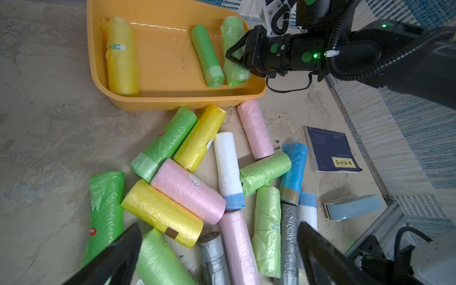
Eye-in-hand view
Q1. how far left-right is the yellow roll at (144, 202) relative to the hand
A1. About 11.4 centimetres left, I think.

Q2. from the fingertips, is the light green roll at (266, 228) under 11 centimetres away
A2. No.

Q3. Guess how far the yellow roll at (144, 202) is from the lens.
A3. Around 24.1 centimetres.

